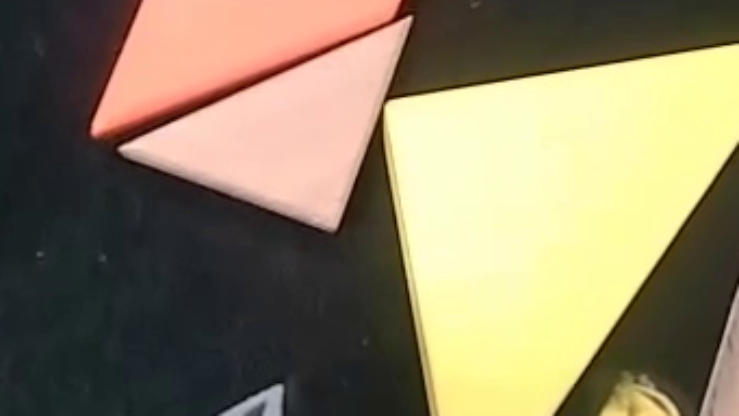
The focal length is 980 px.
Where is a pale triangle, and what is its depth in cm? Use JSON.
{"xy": [282, 144], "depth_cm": 14.5}
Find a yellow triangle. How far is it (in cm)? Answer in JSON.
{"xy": [542, 191], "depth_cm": 14.8}
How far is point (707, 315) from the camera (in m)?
0.16
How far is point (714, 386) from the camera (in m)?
0.16
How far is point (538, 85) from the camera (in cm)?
14.8
